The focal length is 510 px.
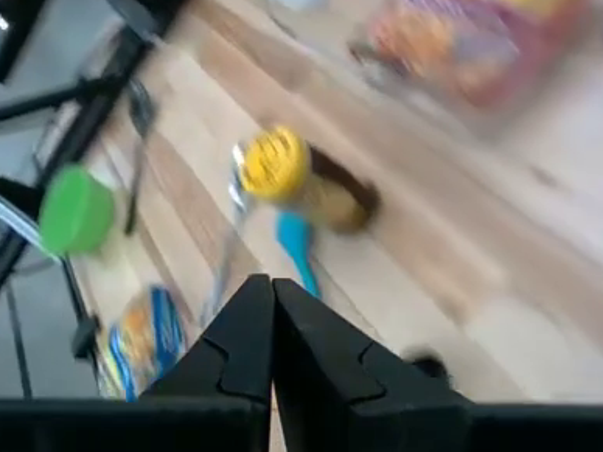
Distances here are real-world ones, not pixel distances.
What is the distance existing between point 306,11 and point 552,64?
245 millimetres

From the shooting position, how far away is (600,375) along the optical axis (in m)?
0.29

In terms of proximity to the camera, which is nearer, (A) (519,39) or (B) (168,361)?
(A) (519,39)

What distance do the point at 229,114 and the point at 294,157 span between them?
9.75 inches

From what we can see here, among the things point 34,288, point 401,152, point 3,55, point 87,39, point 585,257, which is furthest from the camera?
point 34,288

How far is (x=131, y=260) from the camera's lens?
573 mm

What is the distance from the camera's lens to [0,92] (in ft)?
3.41

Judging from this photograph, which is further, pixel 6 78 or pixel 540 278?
pixel 6 78

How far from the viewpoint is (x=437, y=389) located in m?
0.06

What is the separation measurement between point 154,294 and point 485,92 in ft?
1.11

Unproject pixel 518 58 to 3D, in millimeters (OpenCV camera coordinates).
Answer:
(131, -103, 328)

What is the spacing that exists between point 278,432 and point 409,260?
16.7 centimetres

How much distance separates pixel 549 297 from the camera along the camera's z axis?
314 mm

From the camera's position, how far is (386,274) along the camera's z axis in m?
0.38

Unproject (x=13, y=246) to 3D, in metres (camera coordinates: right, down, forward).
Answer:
(-0.471, 0.034, 0.765)

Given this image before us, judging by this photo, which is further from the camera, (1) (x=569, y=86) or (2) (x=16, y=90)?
(2) (x=16, y=90)

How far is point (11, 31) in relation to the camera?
0.99 metres

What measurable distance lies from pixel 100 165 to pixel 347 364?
2.255 ft

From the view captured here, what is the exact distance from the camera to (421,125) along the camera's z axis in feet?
1.29

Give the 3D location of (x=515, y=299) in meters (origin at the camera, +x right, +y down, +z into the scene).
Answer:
(0.126, 0.043, 0.324)

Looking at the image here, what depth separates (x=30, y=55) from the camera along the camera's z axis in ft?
3.29

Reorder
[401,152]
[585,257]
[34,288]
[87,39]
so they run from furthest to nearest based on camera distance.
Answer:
[34,288]
[87,39]
[401,152]
[585,257]
